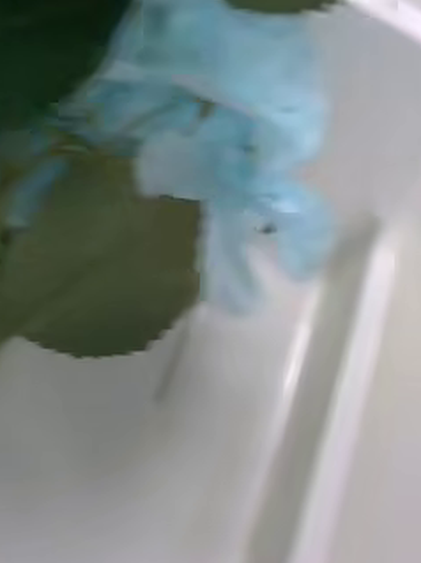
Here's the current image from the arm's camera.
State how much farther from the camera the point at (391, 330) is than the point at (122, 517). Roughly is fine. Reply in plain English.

Approximately 79 mm.

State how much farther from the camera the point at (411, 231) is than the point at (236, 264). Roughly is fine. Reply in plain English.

Approximately 171 mm.

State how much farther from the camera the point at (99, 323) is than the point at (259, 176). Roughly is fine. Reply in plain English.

Approximately 69 mm.

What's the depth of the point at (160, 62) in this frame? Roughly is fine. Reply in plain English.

Estimated at 177 mm.

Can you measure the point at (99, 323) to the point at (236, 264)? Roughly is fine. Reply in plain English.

78 mm or so.

